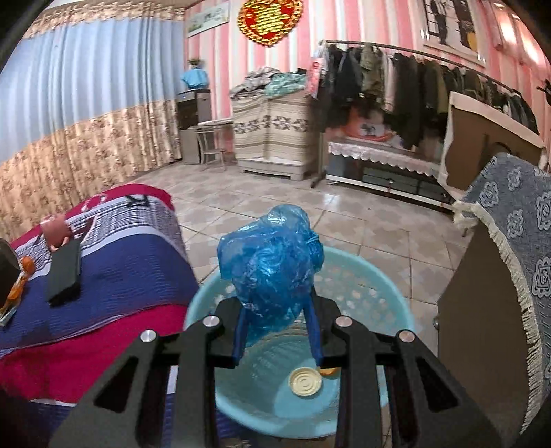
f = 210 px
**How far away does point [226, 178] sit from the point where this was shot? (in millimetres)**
It's 2044 millimetres away.

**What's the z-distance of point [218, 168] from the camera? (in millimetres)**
Estimated at 2372 millimetres.

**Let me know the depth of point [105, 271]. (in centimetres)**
That's 23.7 centimetres.

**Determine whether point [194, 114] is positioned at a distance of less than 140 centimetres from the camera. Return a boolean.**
false

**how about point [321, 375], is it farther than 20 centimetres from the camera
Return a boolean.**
true

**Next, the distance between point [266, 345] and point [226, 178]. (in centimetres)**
I'd say 187.7 centimetres.

